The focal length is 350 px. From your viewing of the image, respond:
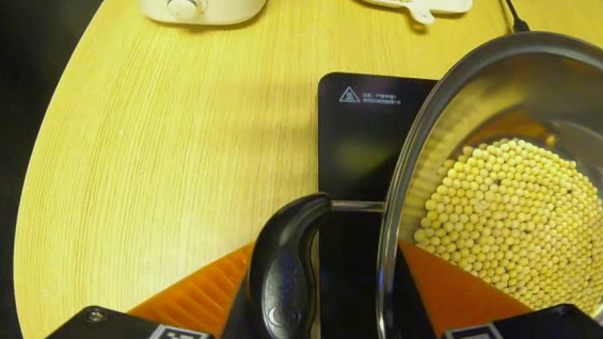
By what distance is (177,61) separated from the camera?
10.20 inches

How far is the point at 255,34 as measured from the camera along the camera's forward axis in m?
0.277

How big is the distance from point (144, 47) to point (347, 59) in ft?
0.596

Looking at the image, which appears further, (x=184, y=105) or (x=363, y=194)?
(x=184, y=105)

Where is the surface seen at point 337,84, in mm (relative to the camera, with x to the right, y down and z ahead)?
(23, -61, 211)

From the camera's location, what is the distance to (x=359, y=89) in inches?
8.30

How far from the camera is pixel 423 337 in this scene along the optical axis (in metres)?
0.082

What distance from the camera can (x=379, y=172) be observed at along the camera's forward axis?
19.4 cm

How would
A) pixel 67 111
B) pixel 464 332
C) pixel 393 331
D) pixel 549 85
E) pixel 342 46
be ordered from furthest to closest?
pixel 342 46
pixel 67 111
pixel 549 85
pixel 393 331
pixel 464 332

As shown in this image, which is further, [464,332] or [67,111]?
[67,111]

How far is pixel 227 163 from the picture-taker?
0.235m

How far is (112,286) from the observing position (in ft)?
0.644

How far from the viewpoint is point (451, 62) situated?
11.48 inches

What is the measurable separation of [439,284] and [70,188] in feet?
0.789

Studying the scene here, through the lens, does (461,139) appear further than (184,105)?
No

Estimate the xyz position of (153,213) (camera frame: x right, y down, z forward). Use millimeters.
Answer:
(-100, 38, 217)

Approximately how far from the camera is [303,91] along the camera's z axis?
0.859 ft

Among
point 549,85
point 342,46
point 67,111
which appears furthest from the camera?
point 342,46

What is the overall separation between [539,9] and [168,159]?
0.498m

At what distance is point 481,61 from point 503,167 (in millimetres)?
98

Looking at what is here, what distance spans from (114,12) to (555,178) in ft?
1.384

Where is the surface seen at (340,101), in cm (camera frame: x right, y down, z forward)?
(2.5, -4.8, 20.8)

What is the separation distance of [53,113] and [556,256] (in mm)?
399
